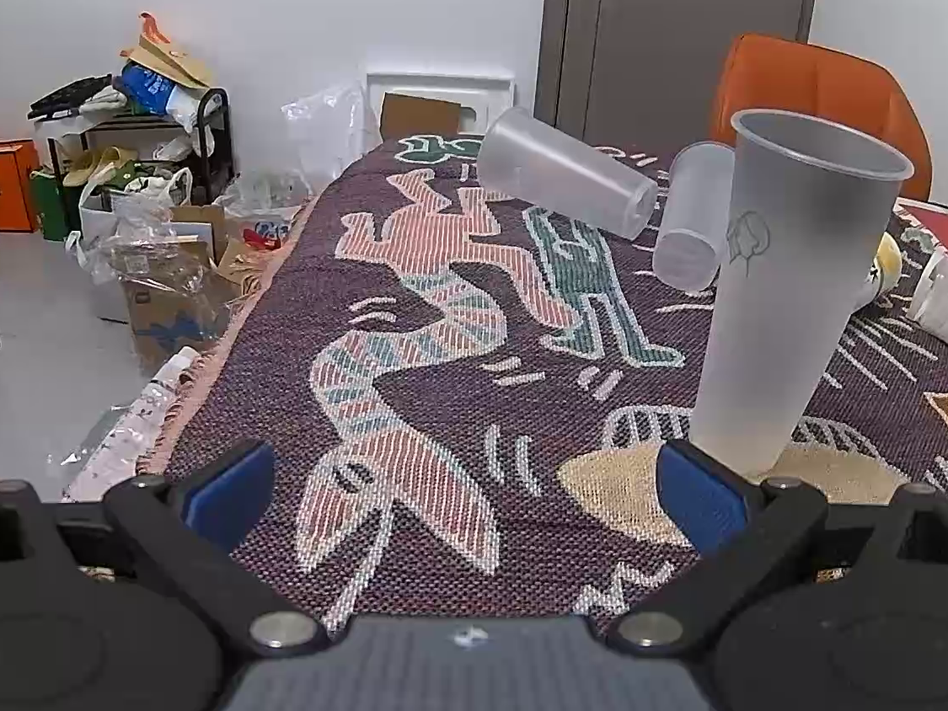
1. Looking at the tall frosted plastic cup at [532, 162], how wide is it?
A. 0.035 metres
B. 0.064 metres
B
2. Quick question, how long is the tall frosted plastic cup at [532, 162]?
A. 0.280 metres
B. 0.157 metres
B
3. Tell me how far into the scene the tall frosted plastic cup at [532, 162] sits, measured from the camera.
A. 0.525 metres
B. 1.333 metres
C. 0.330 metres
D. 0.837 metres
A
